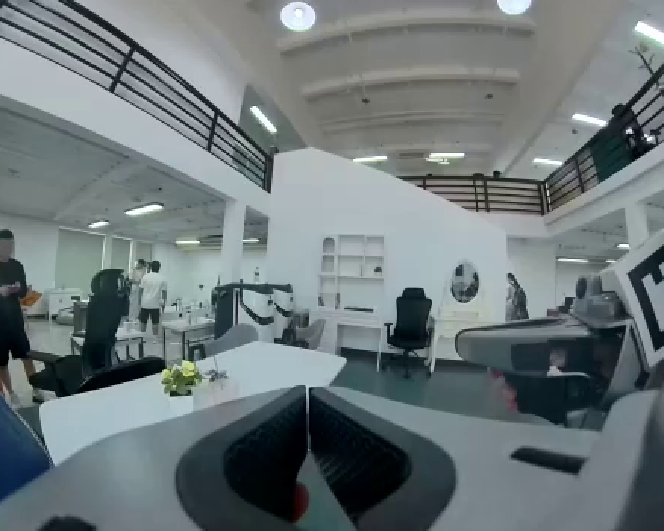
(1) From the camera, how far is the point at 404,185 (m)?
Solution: 3.48 metres
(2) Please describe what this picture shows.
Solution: The picture shows a bright, white-walled, two-level indoor workspace with desks, office chairs, a few people and black upper-level railings, seen from above a gripper with dark jaws.
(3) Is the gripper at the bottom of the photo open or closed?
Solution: The gripper appears to be closed, as the tips of its two jaws are nearly touching.
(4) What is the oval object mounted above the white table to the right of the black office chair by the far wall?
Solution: It is a mirror with a white frame.
